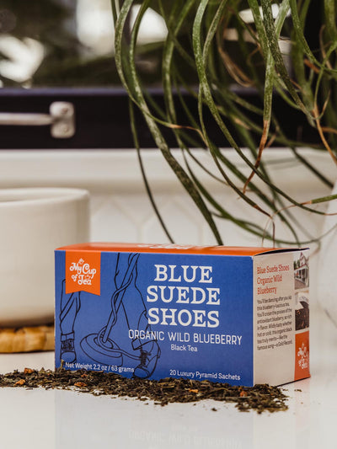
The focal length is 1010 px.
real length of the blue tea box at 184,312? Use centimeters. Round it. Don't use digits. seventeen centimetres
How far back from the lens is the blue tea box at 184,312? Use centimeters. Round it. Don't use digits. sixty-nine centimetres
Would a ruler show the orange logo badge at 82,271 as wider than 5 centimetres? no
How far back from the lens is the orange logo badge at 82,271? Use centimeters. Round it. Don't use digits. seventy-two centimetres
